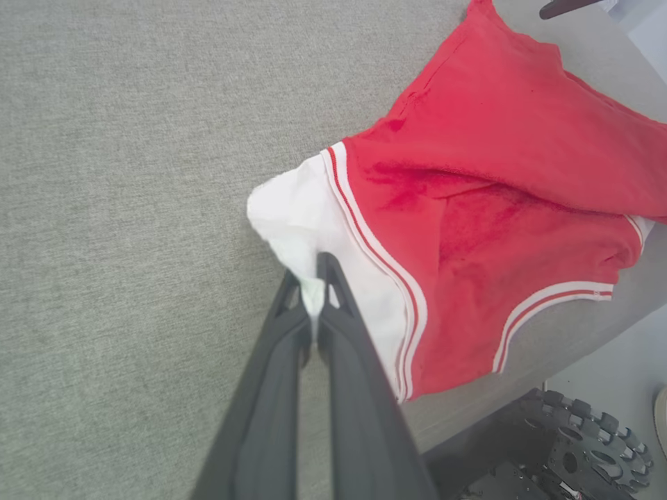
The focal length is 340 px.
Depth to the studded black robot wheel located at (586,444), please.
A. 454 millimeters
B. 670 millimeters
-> A
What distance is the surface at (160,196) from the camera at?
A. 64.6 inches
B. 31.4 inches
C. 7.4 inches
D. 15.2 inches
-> C
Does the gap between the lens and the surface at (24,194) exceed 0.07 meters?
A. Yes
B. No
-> A
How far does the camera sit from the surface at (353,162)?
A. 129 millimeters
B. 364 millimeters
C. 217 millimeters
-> C
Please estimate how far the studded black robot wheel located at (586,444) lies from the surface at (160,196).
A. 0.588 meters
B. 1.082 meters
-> A
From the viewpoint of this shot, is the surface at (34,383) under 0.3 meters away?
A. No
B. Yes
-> B
